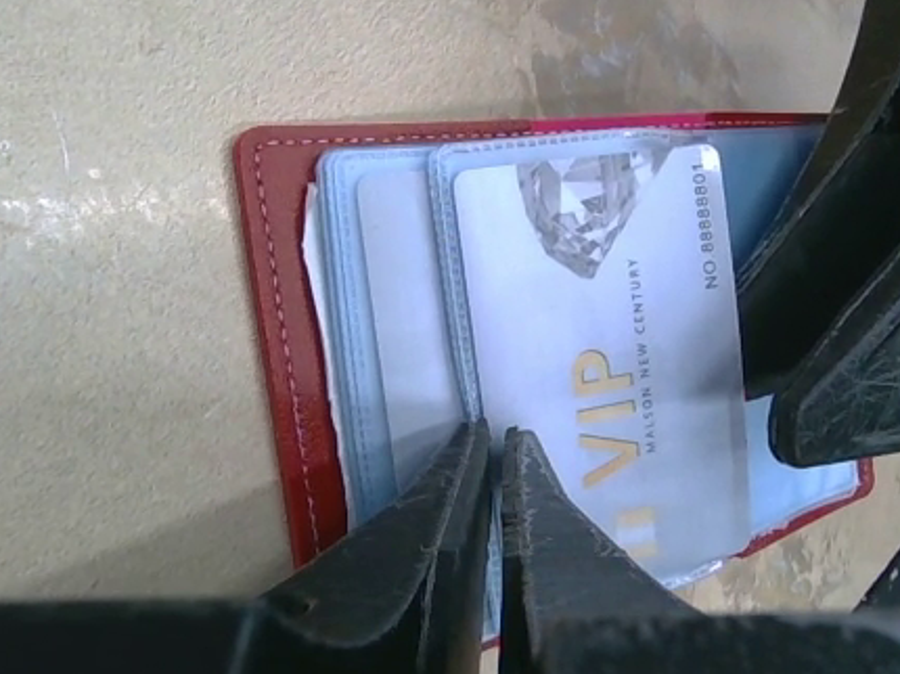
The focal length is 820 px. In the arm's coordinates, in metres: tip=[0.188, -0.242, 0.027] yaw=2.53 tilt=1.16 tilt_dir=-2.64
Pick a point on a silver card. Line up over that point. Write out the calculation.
Silver card: pixel (599, 348)
Spot straight below the gripper: (431, 444)
Error right in the image: about 0.016 m
Error up in the image: about 0.019 m
Image right, in the arm's axes = (cos(yaw), sin(yaw)) = (cos(2.53), sin(2.53)) = (-0.819, 0.574)
Image up, in the arm's axes = (-sin(yaw), cos(yaw)) = (-0.574, -0.819)
Move = error right * image right + error up * image up = 0.016 * (-0.819, 0.574) + 0.019 * (-0.574, -0.819) = (-0.024, -0.006) m
Goal = tip + move = (0.188, -0.242) + (-0.024, -0.006) = (0.164, -0.248) m
Distance to move = sqrt((-0.024)^2 + (-0.006)^2) = 0.025 m
Lined up already (within 0.02 m)? 0.025 >= 0.02, so no
